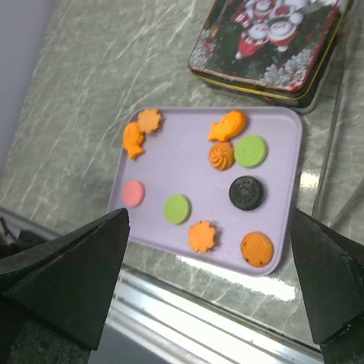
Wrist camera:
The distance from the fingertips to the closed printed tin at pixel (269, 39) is 28.7 centimetres.
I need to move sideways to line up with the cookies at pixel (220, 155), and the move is 0.7 centimetres right.
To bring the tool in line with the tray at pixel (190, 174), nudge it left.
